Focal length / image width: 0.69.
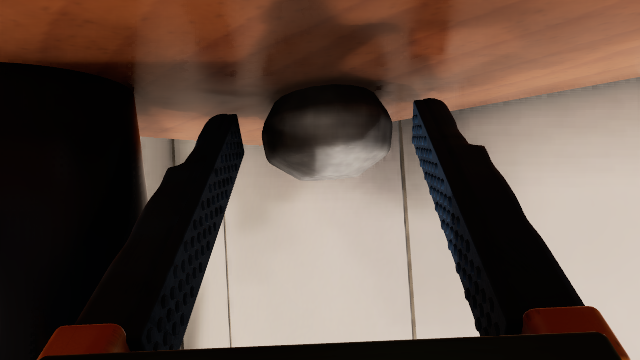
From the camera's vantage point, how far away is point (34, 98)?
113 millimetres

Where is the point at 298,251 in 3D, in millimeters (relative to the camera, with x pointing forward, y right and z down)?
(283, -14, 45)

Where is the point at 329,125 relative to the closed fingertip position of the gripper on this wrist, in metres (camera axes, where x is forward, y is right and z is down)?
(-0.024, 0.001, 0.002)

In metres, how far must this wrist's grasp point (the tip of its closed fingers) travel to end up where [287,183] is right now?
0.126

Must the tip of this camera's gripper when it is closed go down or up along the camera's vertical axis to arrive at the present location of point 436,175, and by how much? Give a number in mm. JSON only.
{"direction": "down", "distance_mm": 18}

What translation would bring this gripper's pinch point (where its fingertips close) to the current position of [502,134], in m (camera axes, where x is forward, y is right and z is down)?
(0.036, 0.081, -0.001)

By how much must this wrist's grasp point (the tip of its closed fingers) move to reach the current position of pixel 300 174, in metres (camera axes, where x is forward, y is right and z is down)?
(0.003, -0.010, 0.018)

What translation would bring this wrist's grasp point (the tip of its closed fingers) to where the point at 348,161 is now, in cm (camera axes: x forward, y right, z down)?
(-1.1, 0.8, 1.3)

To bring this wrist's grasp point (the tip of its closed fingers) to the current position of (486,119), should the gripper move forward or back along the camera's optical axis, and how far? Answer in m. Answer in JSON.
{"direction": "forward", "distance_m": 0.041}

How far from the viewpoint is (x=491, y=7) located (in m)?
0.096

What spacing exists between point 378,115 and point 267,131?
41 millimetres

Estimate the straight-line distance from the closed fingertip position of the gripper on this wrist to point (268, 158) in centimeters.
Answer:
2.6

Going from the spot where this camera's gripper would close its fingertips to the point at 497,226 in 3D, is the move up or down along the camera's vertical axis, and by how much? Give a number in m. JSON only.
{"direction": "down", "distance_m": 0.030}

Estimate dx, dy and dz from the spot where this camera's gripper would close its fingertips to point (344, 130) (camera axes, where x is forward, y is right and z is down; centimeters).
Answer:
(-2.3, 0.6, 0.4)

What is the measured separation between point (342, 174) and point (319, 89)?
3.3cm

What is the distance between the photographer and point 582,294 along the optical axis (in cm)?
18.4

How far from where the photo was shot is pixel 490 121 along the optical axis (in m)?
0.207

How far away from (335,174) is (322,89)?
0.105 feet

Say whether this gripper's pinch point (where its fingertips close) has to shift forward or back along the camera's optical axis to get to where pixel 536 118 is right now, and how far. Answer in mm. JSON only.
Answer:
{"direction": "forward", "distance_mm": 27}

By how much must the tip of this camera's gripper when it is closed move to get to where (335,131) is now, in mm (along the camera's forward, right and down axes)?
(-23, 3, 4)
